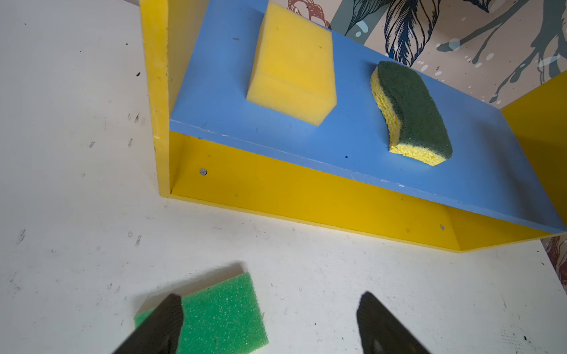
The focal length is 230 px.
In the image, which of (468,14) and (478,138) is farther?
(468,14)

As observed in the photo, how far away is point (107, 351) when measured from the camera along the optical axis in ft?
0.644

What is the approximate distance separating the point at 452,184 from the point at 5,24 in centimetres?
58.1

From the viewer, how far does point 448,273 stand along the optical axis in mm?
410

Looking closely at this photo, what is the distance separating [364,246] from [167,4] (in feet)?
1.179

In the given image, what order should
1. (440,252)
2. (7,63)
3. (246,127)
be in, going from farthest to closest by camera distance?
(440,252), (7,63), (246,127)

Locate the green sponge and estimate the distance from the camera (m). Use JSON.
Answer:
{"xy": [222, 322], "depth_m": 0.229}

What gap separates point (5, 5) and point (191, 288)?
434 millimetres

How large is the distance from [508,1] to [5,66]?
0.763 metres

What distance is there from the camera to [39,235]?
205mm

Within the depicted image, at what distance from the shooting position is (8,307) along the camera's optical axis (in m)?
0.180

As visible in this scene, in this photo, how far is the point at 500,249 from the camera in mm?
498

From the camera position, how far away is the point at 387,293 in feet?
1.126

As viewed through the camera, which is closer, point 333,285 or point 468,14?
point 333,285

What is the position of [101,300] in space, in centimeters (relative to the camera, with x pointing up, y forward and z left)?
(-10.9, 20.7, 17.3)

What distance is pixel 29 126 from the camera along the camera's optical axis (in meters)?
0.237

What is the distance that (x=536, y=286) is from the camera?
49.4 cm

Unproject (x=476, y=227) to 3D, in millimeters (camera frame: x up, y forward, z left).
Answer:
(-80, 414, -327)
